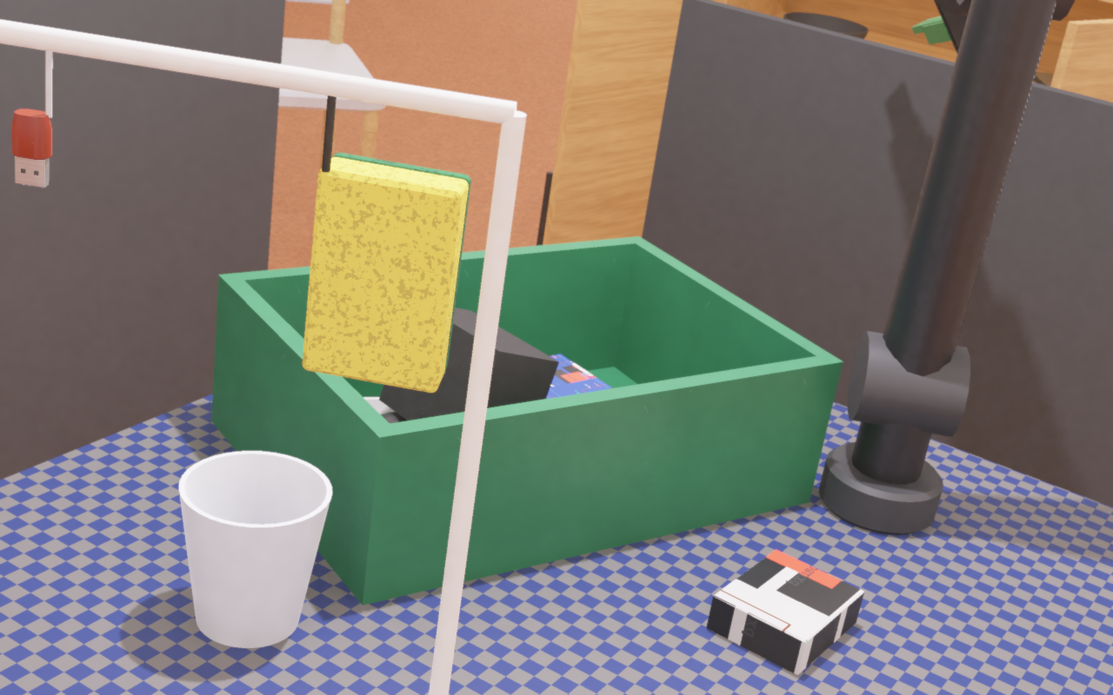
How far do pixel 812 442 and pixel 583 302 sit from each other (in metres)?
0.251

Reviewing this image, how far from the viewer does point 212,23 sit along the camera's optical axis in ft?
4.850

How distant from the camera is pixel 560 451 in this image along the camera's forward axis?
0.973 meters

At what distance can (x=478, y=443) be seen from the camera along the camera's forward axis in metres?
0.615

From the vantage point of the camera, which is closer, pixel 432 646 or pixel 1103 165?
pixel 432 646

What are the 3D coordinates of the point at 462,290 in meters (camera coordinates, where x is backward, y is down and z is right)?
(-1.187, -0.045, -0.075)

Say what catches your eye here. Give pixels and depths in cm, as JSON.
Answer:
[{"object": "box", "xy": [785, 611], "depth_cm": 94.8}, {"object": "cup", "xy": [248, 559], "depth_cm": 84.2}]

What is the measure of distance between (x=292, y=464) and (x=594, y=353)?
0.439 metres

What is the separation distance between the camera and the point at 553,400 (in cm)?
96.5

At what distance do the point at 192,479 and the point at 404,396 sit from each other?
0.710ft

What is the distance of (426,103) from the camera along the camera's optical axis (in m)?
0.559

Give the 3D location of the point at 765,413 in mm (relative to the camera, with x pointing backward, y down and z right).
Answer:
(-1069, 47, 150)

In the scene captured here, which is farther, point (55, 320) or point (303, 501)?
point (55, 320)

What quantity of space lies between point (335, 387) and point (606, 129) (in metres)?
1.354

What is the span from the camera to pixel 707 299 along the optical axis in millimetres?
1194

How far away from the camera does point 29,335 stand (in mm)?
1414

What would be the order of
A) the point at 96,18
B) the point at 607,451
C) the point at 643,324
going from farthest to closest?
1. the point at 96,18
2. the point at 643,324
3. the point at 607,451

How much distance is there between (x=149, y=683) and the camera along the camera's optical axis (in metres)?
0.837
